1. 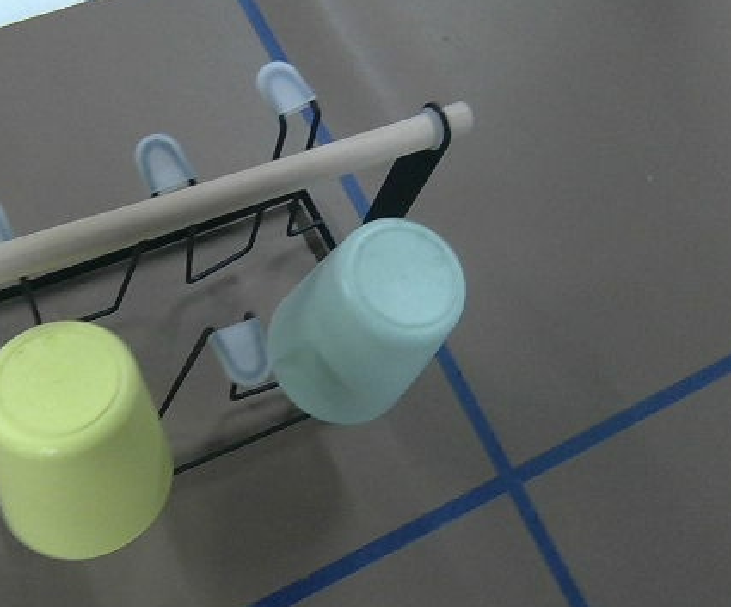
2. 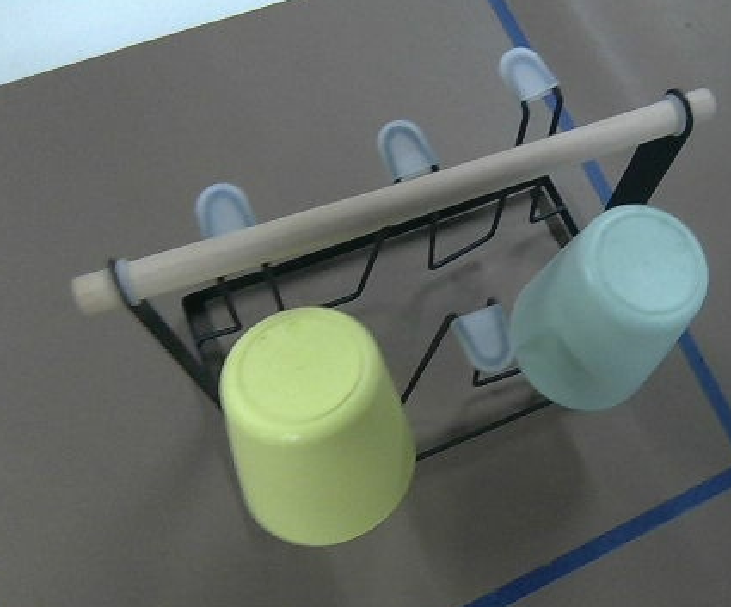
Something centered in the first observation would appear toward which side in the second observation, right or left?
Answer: right
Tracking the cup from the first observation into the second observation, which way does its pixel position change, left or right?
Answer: right
